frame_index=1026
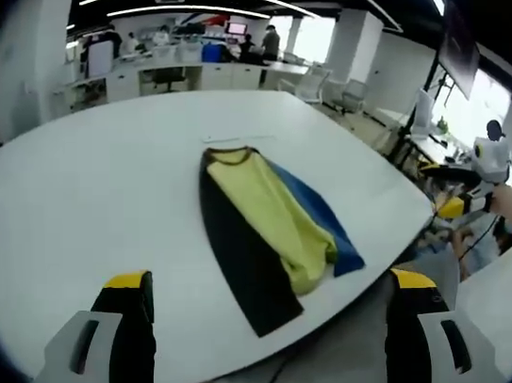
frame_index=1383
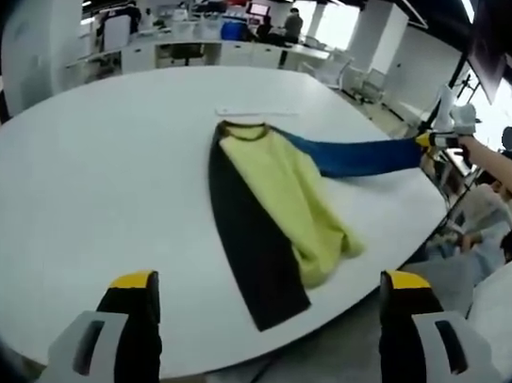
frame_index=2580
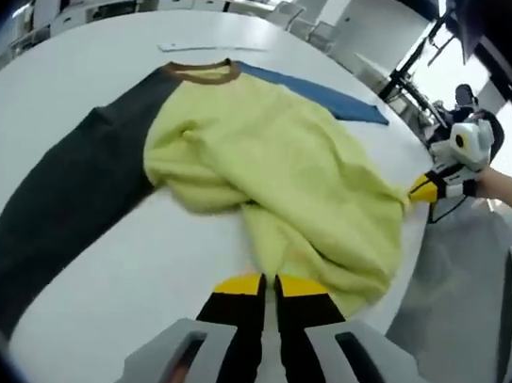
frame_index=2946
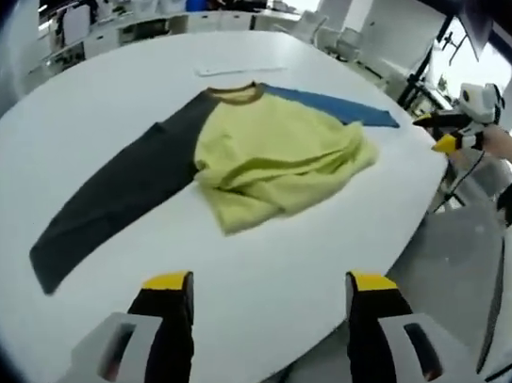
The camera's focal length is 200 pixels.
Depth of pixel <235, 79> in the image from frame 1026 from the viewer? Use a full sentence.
The estimated depth of pixel <235, 79> in the image from frame 1026 from the camera is 2.28 m.
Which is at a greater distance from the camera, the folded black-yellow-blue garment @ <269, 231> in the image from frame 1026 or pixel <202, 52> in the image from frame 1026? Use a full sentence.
Of the pair the folded black-yellow-blue garment @ <269, 231> in the image from frame 1026 and pixel <202, 52> in the image from frame 1026, the one farther out is pixel <202, 52> in the image from frame 1026.
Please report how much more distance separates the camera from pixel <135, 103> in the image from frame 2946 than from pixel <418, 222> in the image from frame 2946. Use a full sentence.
Seen from the camera, pixel <135, 103> in the image from frame 2946 lies further off than pixel <418, 222> in the image from frame 2946 by about 0.06 m.
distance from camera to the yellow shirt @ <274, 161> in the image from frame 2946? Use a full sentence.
The depth of the yellow shirt @ <274, 161> in the image from frame 2946 is 0.25 m.
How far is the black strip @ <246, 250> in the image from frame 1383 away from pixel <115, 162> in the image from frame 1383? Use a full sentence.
The vector from the black strip @ <246, 250> in the image from frame 1383 to pixel <115, 162> in the image from frame 1383 has a length of 0.35 m.
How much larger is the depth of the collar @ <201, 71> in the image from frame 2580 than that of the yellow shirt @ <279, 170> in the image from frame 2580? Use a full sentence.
The collar @ <201, 71> in the image from frame 2580 is more remote from the camera than the yellow shirt @ <279, 170> in the image from frame 2580 by 0.08 m.
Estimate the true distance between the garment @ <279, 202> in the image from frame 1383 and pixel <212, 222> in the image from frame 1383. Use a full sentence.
The distance separating the garment @ <279, 202> in the image from frame 1383 and pixel <212, 222> in the image from frame 1383 is roughly 0.12 m.
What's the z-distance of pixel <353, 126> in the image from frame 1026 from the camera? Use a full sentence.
The camera's distance to pixel <353, 126> in the image from frame 1026 comes out to 3.45 m.
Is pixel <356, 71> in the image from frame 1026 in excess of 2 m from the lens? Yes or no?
yes
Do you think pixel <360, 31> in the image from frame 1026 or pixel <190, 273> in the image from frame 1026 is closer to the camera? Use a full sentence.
Comparing pixel <360, 31> in the image from frame 1026 and pixel <190, 273> in the image from frame 1026, the smaller distance from the camera belongs to pixel <190, 273> in the image from frame 1026.
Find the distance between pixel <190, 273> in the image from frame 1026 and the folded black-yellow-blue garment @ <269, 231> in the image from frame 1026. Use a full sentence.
The real-world distance between pixel <190, 273> in the image from frame 1026 and the folded black-yellow-blue garment @ <269, 231> in the image from frame 1026 is approximately 0.16 m.
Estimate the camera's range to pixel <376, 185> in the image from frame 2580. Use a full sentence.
The scene depth at pixel <376, 185> in the image from frame 2580 is 0.21 m.
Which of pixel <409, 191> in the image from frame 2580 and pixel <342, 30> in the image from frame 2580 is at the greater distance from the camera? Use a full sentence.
Ranking pixel <409, 191> in the image from frame 2580 and pixel <342, 30> in the image from frame 2580 by depth, the farther comes out as pixel <342, 30> in the image from frame 2580.
